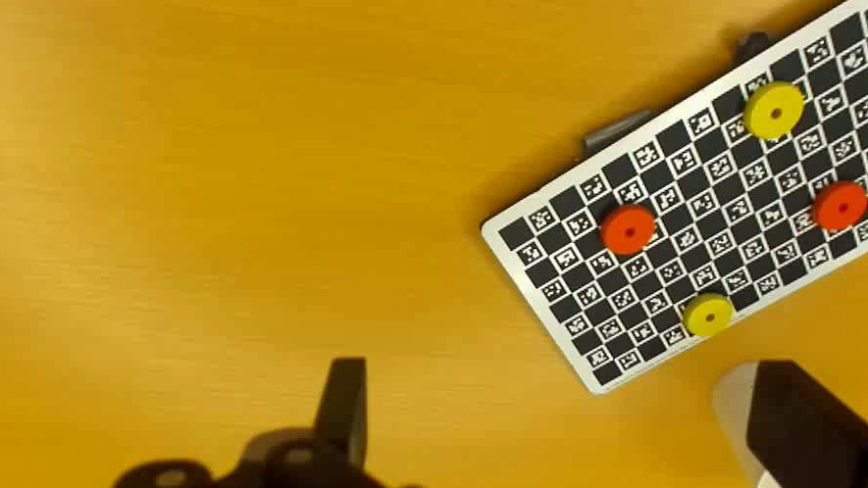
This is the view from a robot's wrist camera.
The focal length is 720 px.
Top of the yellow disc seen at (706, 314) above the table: 1.6 cm
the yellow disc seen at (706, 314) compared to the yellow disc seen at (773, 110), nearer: The yellow disc seen at (773, 110)
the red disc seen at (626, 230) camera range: 50.1 cm
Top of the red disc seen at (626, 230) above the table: 2.9 cm
